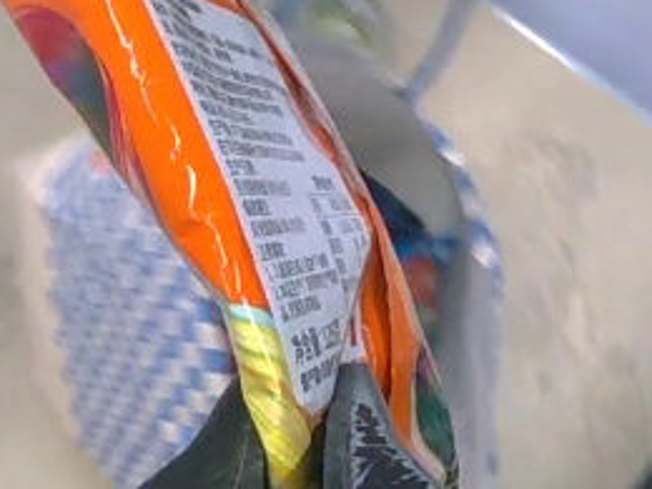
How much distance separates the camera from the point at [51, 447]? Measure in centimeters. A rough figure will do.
About 64 cm.
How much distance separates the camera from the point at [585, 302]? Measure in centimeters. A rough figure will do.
About 75 cm.
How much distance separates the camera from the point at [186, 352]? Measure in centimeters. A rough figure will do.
About 46 cm.
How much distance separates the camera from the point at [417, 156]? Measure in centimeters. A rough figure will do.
About 52 cm.
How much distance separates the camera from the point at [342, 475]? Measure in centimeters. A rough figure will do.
About 10 cm.
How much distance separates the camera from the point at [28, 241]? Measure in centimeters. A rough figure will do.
About 58 cm.
